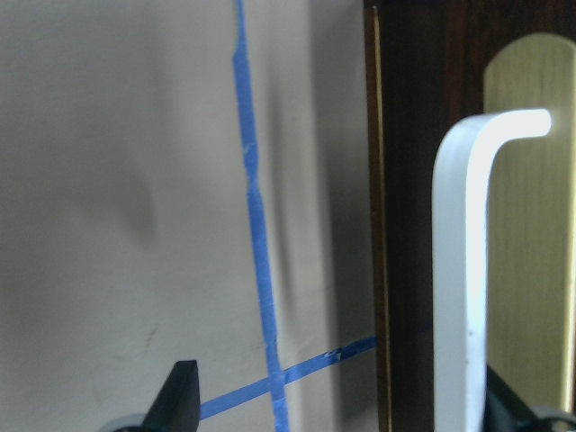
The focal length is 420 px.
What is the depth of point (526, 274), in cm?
15.4
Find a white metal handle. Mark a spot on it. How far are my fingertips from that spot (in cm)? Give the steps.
Where the fingertips would meet: pixel (322, 367), depth ~ 16.0 cm
White metal handle: pixel (471, 146), depth ~ 13.1 cm
Ahead = object depth - fingertip depth = 13.1 - 16.0 = -2.9 cm
Right of the fingertips ~ 4.4 cm
Down from the fingertips ~ -8.0 cm
Straight-line distance = sqrt(ahead**2 + right**2 + down**2) = sqrt((-2.9)**2 + 4.4**2 + (-8.0)**2) = 9.6 cm
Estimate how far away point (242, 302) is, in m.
0.249
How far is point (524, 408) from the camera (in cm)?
11.1
